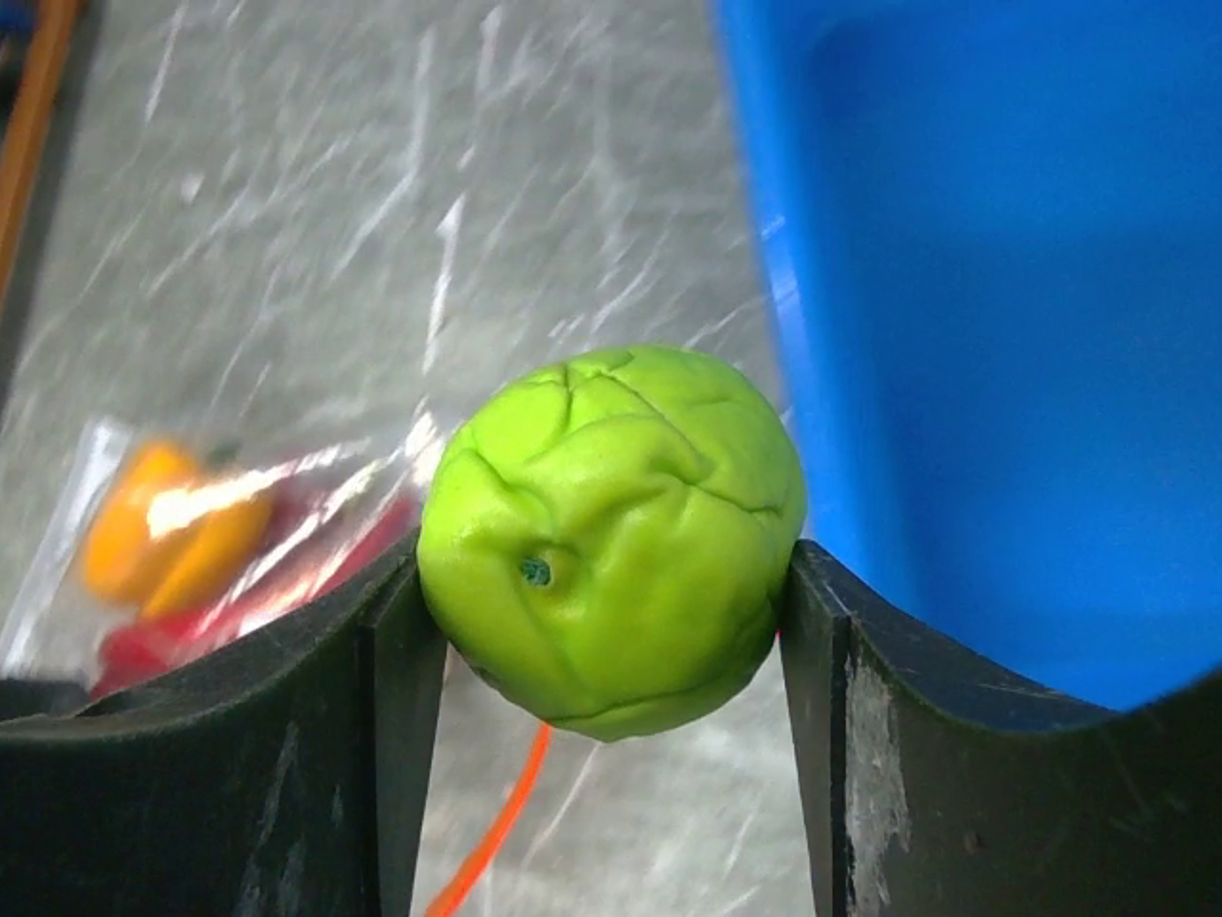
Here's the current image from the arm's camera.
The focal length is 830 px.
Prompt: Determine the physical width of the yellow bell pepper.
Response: 0.069 meters

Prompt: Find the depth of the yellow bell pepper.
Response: 0.379 meters

